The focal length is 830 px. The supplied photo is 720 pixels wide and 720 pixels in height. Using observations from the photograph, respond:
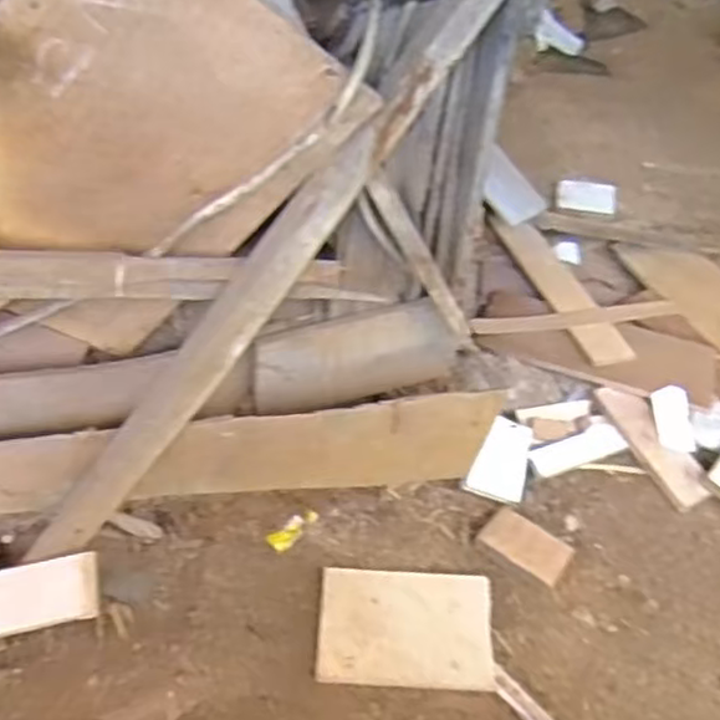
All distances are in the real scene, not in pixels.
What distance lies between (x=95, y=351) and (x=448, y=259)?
1.243 feet

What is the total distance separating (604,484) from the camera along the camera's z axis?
1018mm

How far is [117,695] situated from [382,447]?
0.350 metres

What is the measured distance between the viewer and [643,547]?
37.72 inches

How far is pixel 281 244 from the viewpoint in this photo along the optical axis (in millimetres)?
698

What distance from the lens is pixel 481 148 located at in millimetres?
814

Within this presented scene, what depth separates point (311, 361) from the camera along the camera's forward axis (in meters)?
0.875

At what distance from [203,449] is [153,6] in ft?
1.304

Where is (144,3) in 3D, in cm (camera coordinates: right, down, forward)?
(-14.8, -24.5, 57.7)

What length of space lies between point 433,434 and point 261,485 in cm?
18.8

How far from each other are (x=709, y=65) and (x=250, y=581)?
5.159ft

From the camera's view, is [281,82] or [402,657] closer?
[281,82]

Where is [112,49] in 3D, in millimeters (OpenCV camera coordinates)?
(-175, -221, 596)

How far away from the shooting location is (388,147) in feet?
2.278

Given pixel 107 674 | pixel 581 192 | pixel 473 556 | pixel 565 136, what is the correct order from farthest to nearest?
pixel 565 136 → pixel 581 192 → pixel 473 556 → pixel 107 674

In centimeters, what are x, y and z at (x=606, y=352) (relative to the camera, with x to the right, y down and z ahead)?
(32.4, -1.0, 107.7)

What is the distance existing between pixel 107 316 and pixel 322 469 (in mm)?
263

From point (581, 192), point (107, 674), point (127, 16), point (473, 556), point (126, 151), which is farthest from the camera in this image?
point (581, 192)

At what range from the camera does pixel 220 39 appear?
0.603 meters

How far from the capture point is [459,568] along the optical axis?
0.910 m

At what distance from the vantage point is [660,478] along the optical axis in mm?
990

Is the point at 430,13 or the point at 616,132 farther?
the point at 616,132

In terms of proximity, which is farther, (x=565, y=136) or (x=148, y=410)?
(x=565, y=136)
